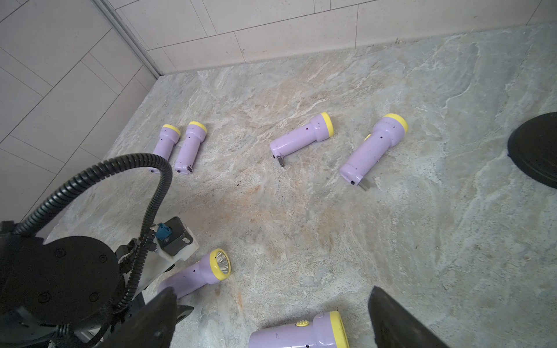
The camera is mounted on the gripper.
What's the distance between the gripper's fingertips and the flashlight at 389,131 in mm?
About 318 mm

